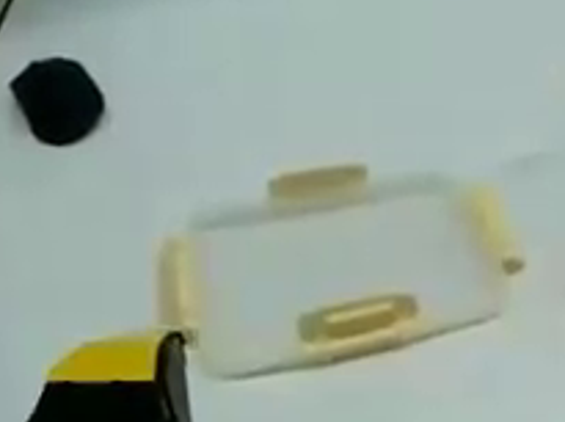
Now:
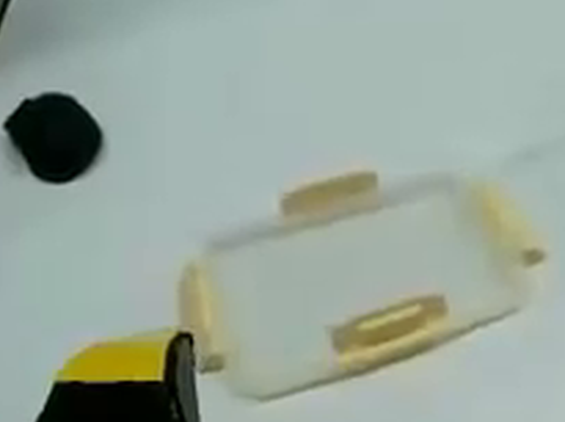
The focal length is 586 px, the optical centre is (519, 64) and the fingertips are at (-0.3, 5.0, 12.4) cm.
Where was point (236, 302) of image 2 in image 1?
[215, 282]
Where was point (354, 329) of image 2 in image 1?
[322, 320]
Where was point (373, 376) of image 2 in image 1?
[341, 367]
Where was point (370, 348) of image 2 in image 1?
[338, 340]
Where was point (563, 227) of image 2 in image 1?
[549, 239]
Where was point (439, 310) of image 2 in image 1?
[410, 309]
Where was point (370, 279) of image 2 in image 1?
[347, 273]
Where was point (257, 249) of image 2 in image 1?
[241, 231]
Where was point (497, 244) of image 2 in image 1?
[482, 249]
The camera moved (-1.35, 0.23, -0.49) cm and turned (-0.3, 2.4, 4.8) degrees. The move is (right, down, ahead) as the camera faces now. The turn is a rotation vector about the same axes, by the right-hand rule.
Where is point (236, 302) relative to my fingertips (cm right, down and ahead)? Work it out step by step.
Match in image 1: (215, 282)
Lens distortion: too large to triangulate
Depth ≈ 27.5 cm
Right of the camera ≈ -15.5 cm
Down from the camera ≈ 13.1 cm
From the fingertips = (right, down, depth) − fingertips = (-15.5, 13.1, 27.5) − (-0.3, 5.0, 12.4) = (-15.2, 8.1, 15.1) cm
Is that point where the fingertips would close? no
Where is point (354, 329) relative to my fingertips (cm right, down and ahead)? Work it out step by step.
Match in image 1: (322, 320)
Lens distortion: noticeable, but triangulation still works here
With the camera's turn undone = (322, 320) rotated by (0.3, -2.4, -4.8) degrees = (317, 337)
Disparity in x = 317 − 354 = -37 px
Pixels from centre = 317 − 519 = -202 px
Depth = (focal length × move right − pixels from centre × move ahead) ÷ disparity = (586 × (-1.35) − (-202) × (-0.49)) ÷ (-37) = (-791.1 − 98.98) ÷ (-37) = -890.08 ÷ (-37) = 24.1 cm
Right of the camera ≈ -7.6 cm
Down from the camera ≈ 12.1 cm
From the fingertips = (right, down, depth) − fingertips = (-7.6, 12.1, 24.1) − (-0.3, 5.0, 12.4) = (-7.3, 7.1, 11.7) cm
Is that point where the fingertips would close? no
